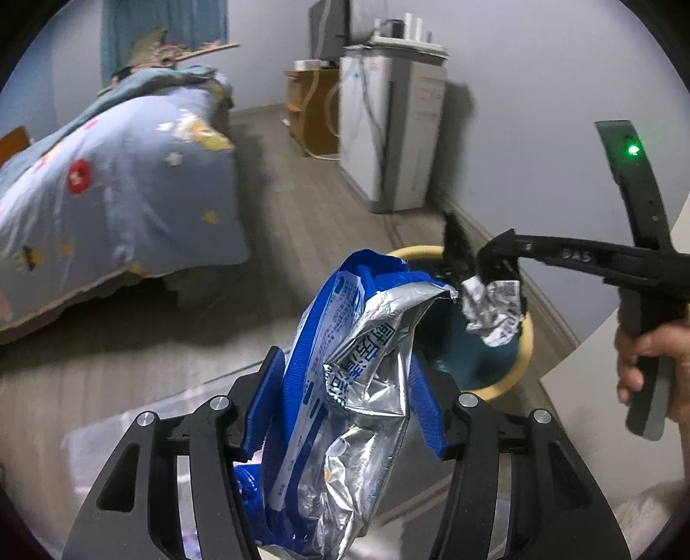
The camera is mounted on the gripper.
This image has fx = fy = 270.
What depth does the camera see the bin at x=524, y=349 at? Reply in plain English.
The bin at x=524, y=349 lies at roughly 0.289 m from the camera.
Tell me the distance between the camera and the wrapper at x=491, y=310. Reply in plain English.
The camera sees the wrapper at x=491, y=310 at a depth of 0.223 m.
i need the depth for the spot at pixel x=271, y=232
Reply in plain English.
Measured from the camera, the spot at pixel x=271, y=232 is 0.855 m away.
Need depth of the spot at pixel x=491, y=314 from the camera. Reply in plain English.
The spot at pixel x=491, y=314 appears at a camera distance of 0.223 m.
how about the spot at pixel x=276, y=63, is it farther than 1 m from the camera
Yep
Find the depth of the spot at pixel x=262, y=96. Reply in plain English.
Seen from the camera, the spot at pixel x=262, y=96 lies at a depth of 2.247 m.
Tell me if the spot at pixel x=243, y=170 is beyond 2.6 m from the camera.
Nope
